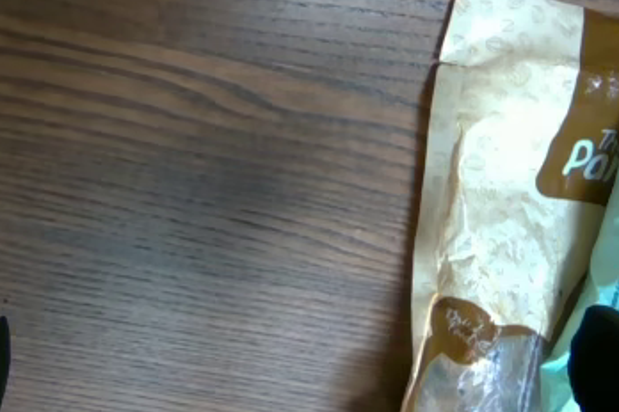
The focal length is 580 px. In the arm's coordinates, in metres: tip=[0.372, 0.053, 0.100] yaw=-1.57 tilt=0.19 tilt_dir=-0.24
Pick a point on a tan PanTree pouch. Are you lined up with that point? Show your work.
Tan PanTree pouch: pixel (546, 64)
Going straight down, the gripper lands at: (256, 145)
Offset right in the picture ≈ 0.095 m
Offset up in the picture ≈ 0.030 m
Picture right, in the arm's axes = (cos(yaw), sin(yaw)) = (cos(-1.57), sin(-1.57)) = (0.001, -1.000)
Picture up, in the arm's axes = (-sin(yaw), cos(yaw)) = (1.000, 0.001)
Move = offset right × picture right + offset up × picture up = 0.095 × (0.001, -1.000) + 0.030 × (1.000, 0.001) = (0.030, -0.095) m
Target = tip + move = (0.372, 0.053) + (0.030, -0.095) = (0.402, -0.042) m
Distance to move = √(0.030² + (-0.095)²) = 0.100 m
Lined up (within 0.02 m)? 0.100 ≥ 0.02, so no
